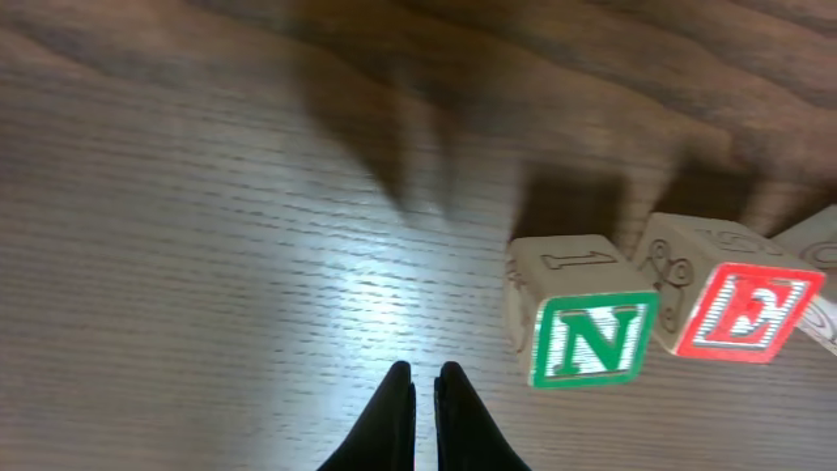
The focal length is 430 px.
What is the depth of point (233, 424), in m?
0.151
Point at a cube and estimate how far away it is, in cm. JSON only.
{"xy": [808, 240], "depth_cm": 12.4}
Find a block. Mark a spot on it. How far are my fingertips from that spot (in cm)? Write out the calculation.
Where the fingertips would meet: pixel (417, 386), depth ≈ 9.5 cm
Block: pixel (580, 295), depth ≈ 10.0 cm
Forward = object depth − fingertip depth = 10.0 − 9.5 = 0.5 cm
Right of the fingertips ≈ 3.8 cm
Down from the fingertips ≈ -2.0 cm
Distance = √(forward² + right² + down²) = √(0.5² + 3.8² + (-2.0)²) = 4.3 cm
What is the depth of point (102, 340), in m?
0.130
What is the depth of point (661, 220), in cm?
12.2
